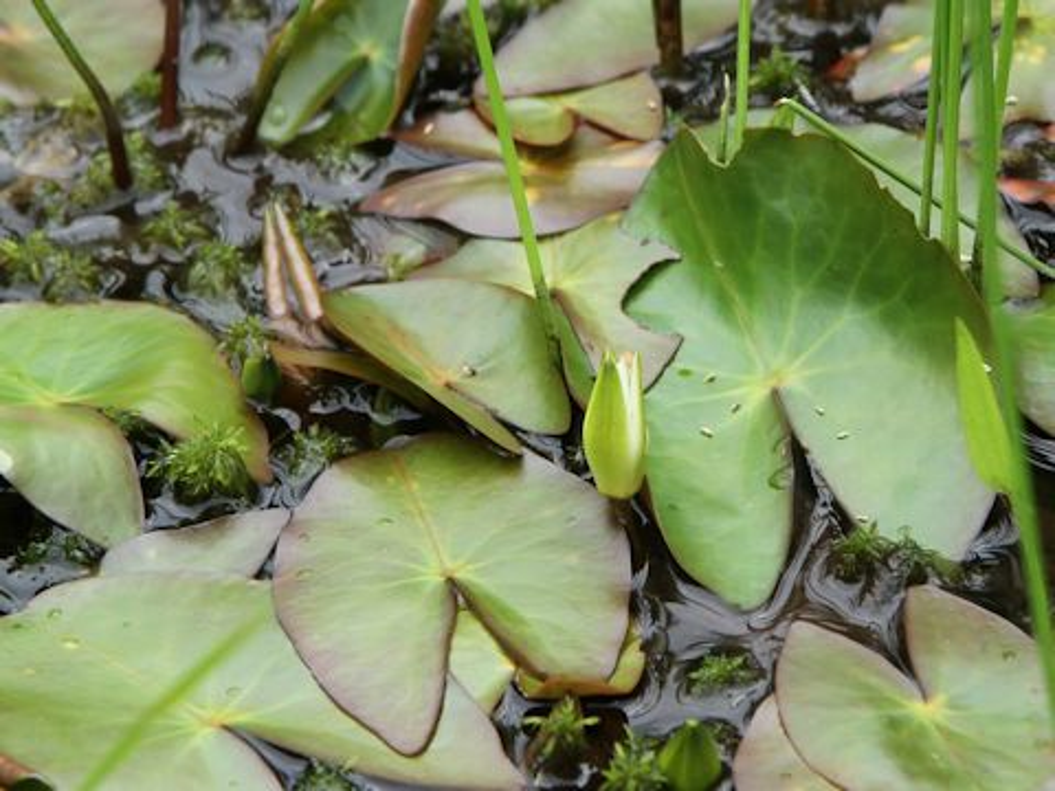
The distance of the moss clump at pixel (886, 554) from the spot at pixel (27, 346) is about 20.3 cm.
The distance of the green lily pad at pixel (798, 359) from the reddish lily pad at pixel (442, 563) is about 9.4 cm.
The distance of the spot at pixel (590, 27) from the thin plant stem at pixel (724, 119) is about 10.5 cm.
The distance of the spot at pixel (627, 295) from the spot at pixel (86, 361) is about 12.7 cm.
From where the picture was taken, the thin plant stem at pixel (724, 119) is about 53.8 cm away.
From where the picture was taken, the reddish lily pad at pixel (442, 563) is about 49.5 cm away.
